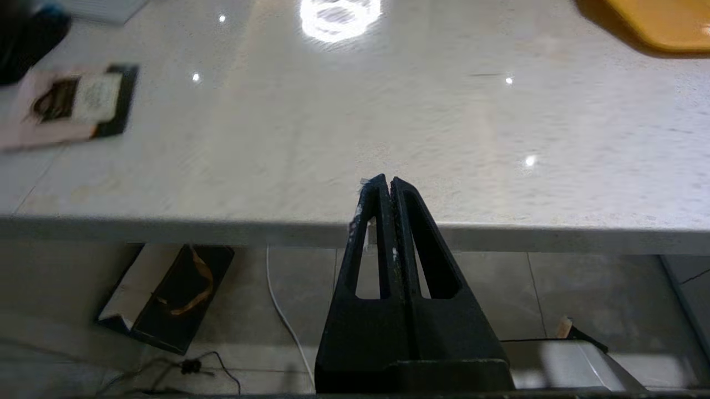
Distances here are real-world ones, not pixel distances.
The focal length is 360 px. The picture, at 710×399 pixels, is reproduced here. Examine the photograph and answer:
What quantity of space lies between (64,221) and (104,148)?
6.4cm

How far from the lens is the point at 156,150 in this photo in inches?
10.84

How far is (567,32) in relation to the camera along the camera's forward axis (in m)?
0.344

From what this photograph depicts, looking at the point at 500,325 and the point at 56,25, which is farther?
the point at 500,325

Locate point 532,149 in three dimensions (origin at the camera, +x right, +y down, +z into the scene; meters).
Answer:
(0.133, -0.040, 0.266)

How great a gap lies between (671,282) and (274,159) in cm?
132.5

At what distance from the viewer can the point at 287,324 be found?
3.438ft

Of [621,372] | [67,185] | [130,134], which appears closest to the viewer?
[67,185]

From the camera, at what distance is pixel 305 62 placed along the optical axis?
326 millimetres

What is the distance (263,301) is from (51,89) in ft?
2.884

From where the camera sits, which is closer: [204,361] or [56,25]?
[56,25]

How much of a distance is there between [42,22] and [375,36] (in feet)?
1.055

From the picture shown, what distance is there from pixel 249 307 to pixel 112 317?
1.181ft

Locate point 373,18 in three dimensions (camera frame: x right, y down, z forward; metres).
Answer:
(0.019, -0.188, 0.363)

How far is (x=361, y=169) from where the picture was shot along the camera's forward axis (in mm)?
260

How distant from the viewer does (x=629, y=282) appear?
107.1 cm

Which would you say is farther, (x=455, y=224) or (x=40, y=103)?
(x=40, y=103)

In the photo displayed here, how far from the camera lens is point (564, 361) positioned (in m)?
0.725

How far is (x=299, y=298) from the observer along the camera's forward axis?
1.090 m

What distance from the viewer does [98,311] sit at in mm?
826

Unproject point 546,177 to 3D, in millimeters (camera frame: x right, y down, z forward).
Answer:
(137, -18, 253)

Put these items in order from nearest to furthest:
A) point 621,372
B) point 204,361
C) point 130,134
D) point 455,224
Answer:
1. point 455,224
2. point 130,134
3. point 621,372
4. point 204,361

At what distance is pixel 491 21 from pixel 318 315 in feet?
2.984
